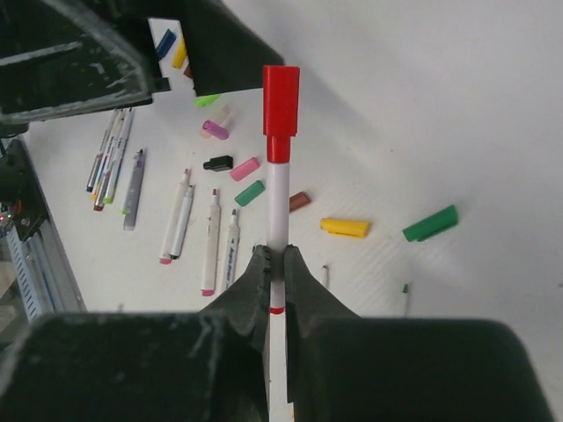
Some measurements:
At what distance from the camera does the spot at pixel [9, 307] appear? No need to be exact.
544 mm.

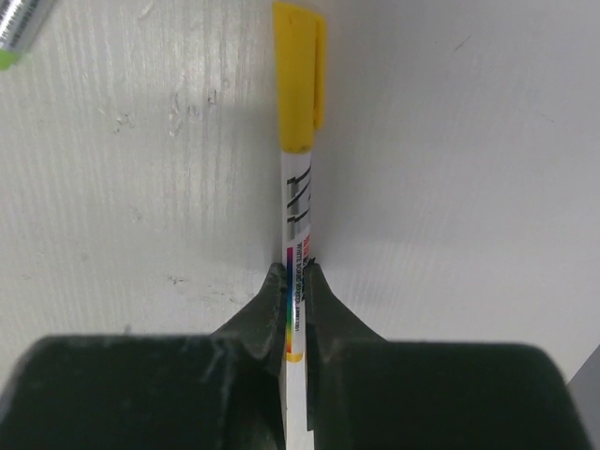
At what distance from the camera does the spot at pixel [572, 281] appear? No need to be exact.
157 mm.

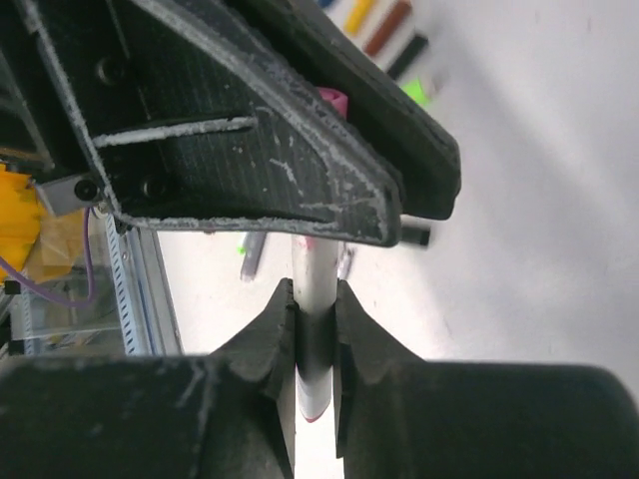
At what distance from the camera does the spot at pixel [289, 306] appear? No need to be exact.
112 mm.

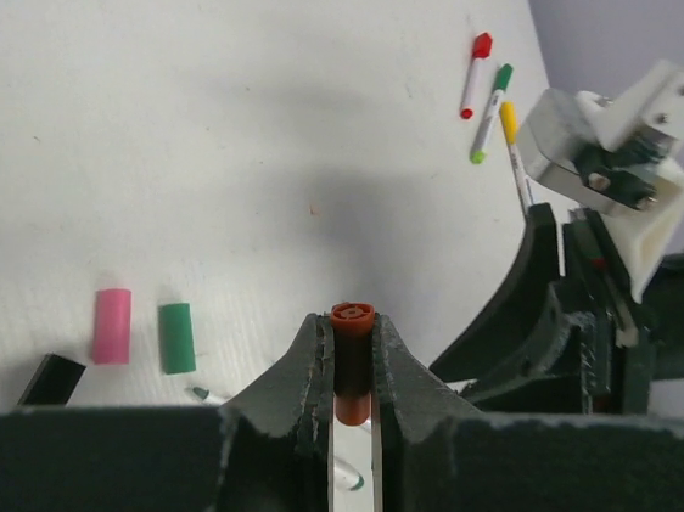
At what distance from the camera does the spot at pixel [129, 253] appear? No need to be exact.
208 mm.

